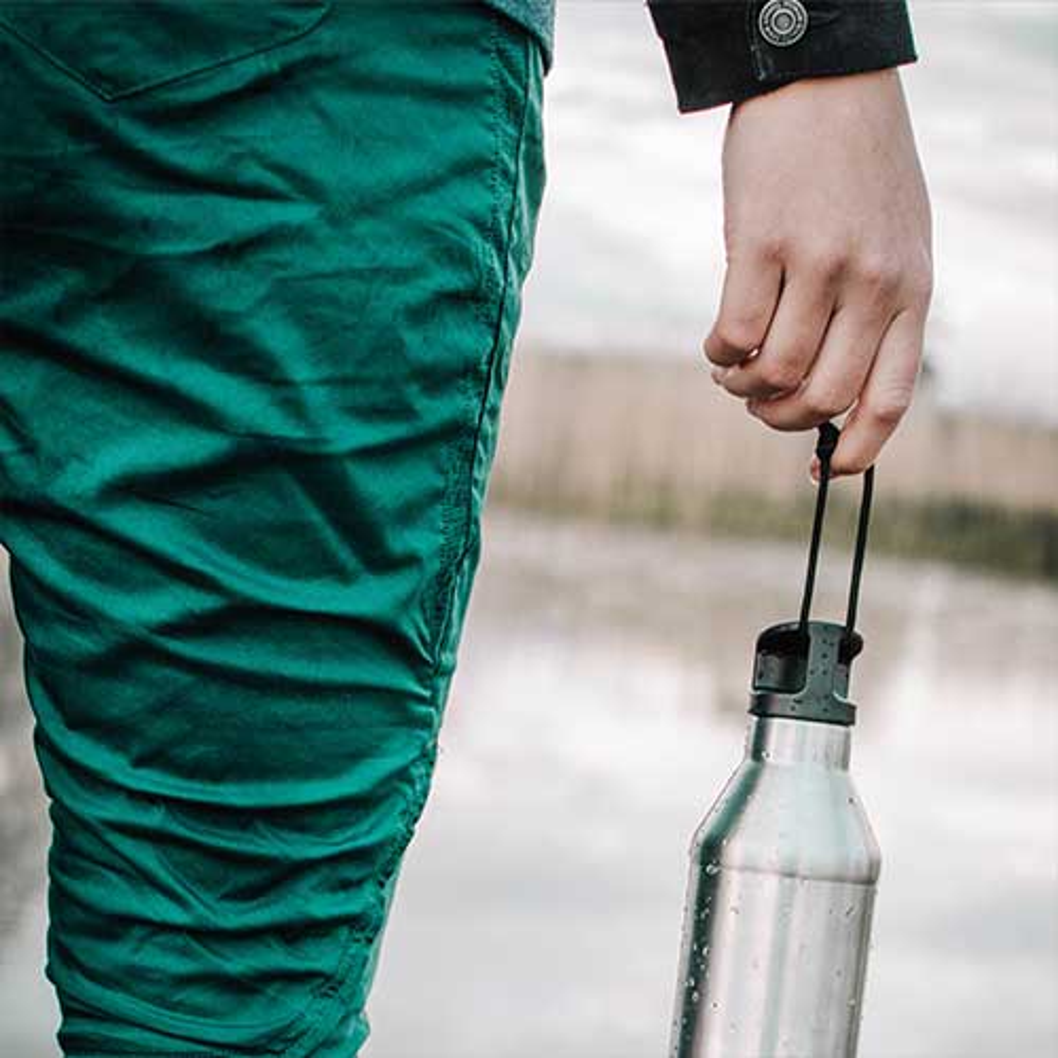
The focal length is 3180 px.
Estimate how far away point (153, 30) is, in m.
1.071
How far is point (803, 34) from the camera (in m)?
1.135
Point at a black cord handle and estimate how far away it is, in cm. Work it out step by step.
Position in the image: (817, 532)
Endpoints: (836, 428), (845, 640)
Size in the image = sqrt((845 - 836)^2 + (640 - 428)^2) = 212 px
Physical size: about 8.2 cm
Depth = focal length * physical size / size in the image = 3180 * 8.2 / 212 = 123.0 cm
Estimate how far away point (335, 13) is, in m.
1.083
